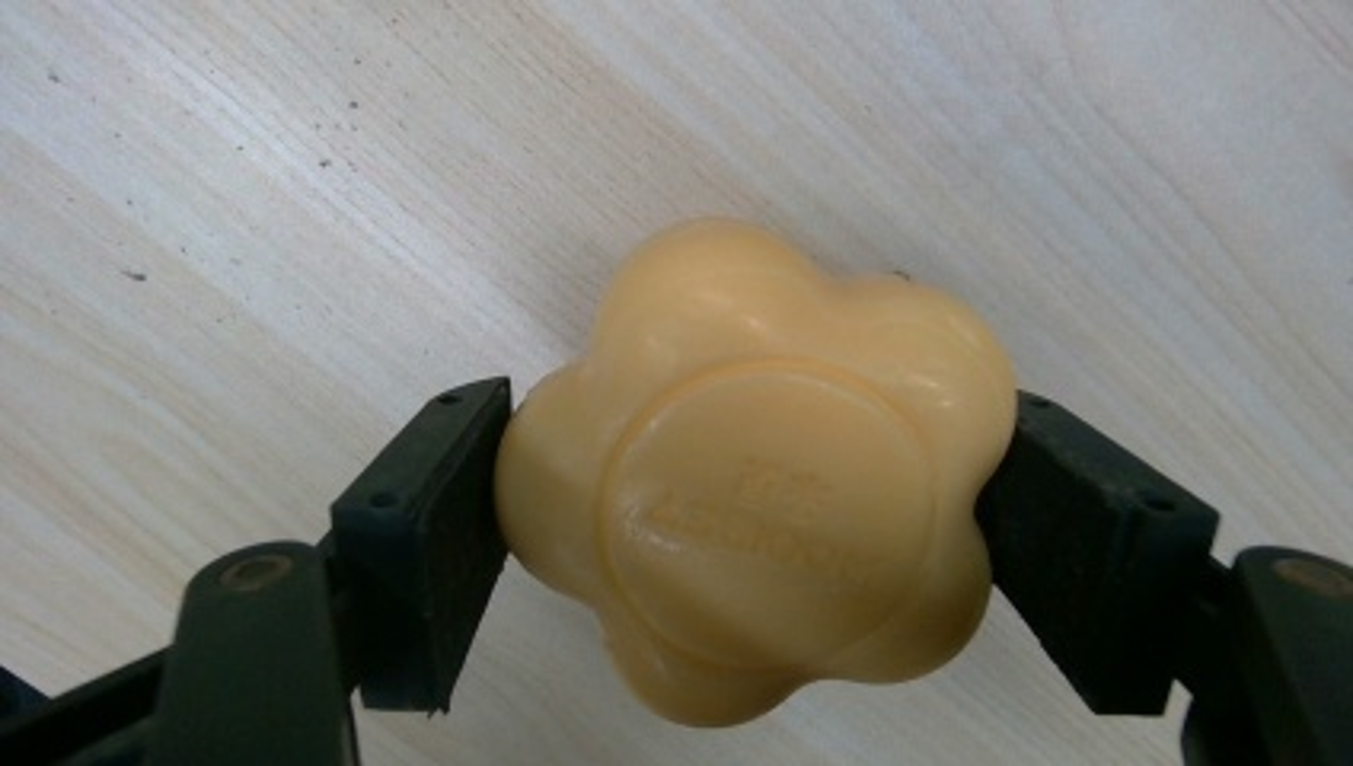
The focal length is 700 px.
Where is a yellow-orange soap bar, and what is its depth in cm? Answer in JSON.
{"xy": [761, 470], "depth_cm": 7.3}
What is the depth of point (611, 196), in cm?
13.0
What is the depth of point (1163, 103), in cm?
12.1
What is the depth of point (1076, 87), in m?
0.12
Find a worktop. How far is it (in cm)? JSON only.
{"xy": [288, 193], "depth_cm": 13.2}
